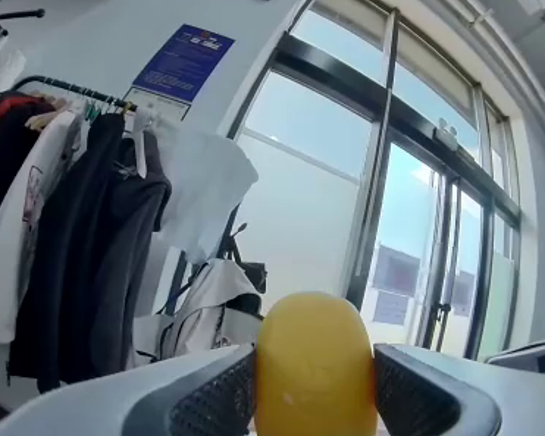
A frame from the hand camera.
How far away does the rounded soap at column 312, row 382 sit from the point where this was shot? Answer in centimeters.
7.6 cm
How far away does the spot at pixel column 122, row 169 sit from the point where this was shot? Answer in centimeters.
58.1 cm
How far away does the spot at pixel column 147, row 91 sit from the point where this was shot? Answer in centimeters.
86.7 cm
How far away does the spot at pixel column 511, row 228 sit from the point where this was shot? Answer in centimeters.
195.4 cm
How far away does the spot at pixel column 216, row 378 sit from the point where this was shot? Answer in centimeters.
6.9 cm
